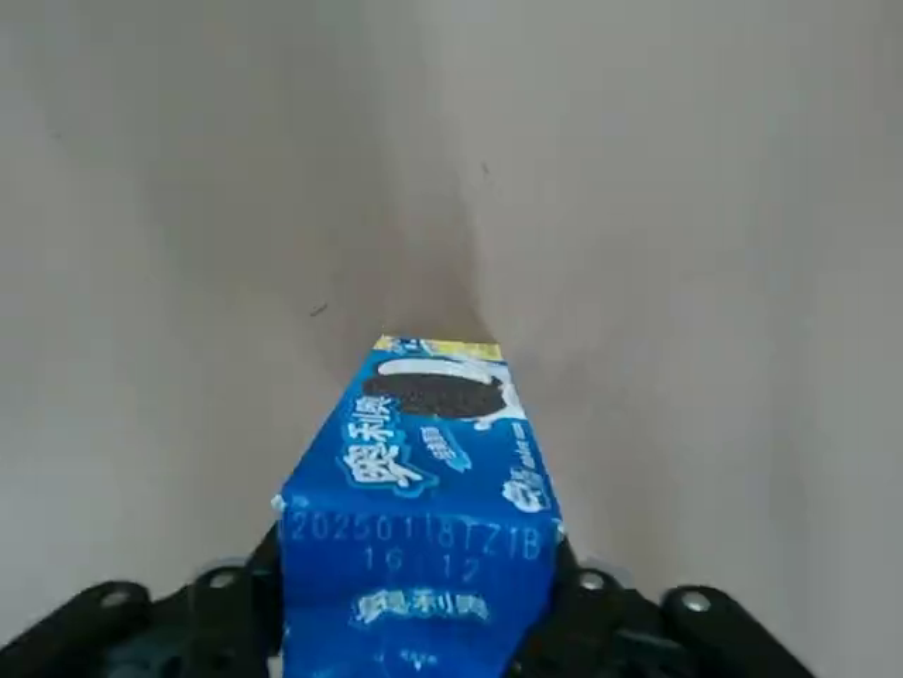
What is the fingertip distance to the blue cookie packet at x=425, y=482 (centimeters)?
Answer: 4.1 centimetres
